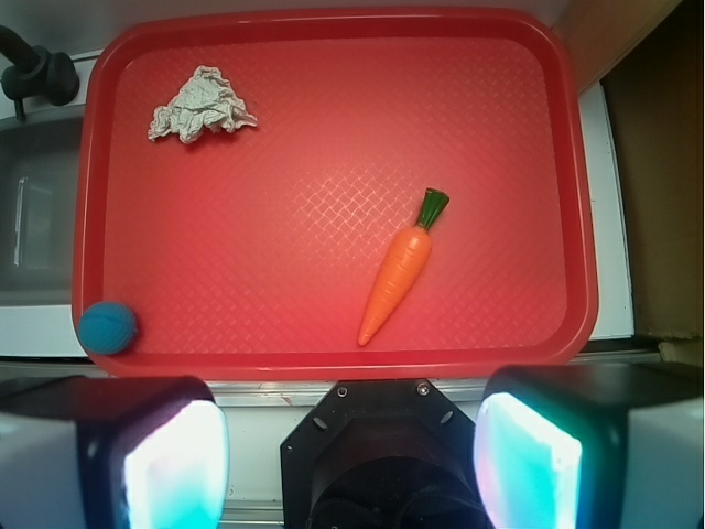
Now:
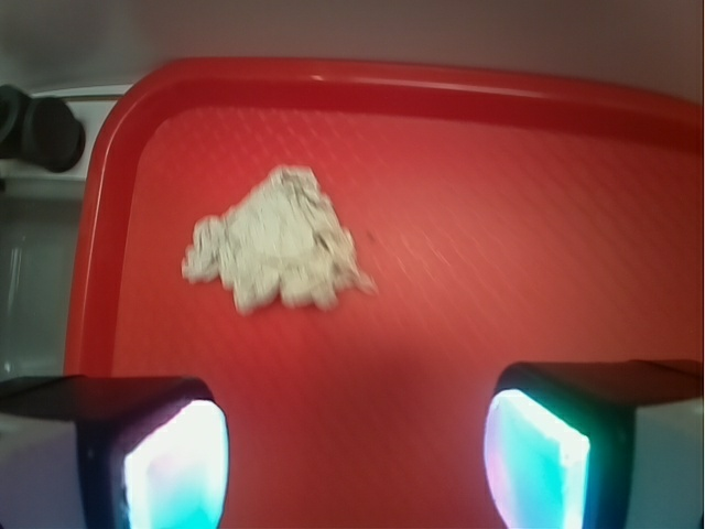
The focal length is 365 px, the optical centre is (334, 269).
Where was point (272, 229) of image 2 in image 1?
[197, 96]
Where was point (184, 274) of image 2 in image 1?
[149, 137]
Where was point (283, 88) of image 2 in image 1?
[199, 33]
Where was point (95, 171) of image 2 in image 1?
[92, 89]
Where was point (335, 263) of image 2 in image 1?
[234, 110]
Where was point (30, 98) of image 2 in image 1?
[51, 54]
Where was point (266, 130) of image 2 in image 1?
[192, 58]
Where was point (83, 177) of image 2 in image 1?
[81, 102]
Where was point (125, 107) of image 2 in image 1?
[108, 54]
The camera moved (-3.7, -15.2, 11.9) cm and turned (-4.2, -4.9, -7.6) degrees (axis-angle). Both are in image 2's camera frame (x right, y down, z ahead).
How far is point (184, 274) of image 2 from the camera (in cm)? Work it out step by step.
In image 1: (149, 137)
Lens distortion: small
With the camera's turn undone = (149, 137) rotated by (4.2, 4.9, 7.6) degrees = (202, 90)
Disparity in y = 90 - 274 = -184 px
Pixels from centre = 90 - 269 = -179 px
Depth = (focal length * move down - pixels from centre * move ahead) / disparity = (365 * (-15.2) - (-179) * 11.9) / (-184) = (-5548 - (-2130.1)) / (-184) = -3417.9 / (-184) = 18.6 cm
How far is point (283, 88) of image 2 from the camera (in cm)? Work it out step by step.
In image 1: (199, 33)
Lens distortion: too large to triangulate
Depth by eye: about 17.8 cm
